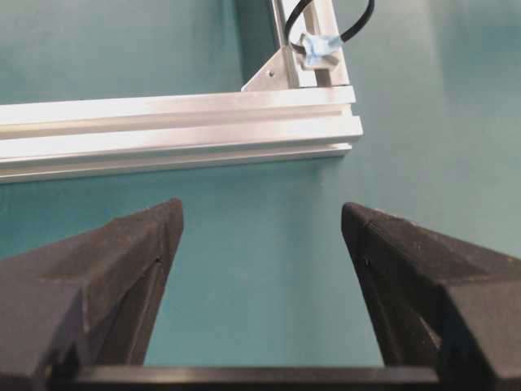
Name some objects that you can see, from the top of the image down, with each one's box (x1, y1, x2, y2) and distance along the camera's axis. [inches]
- black cable: [285, 0, 375, 55], 10.7 in
- metal corner bracket: [0, 0, 363, 182], 10.8 in

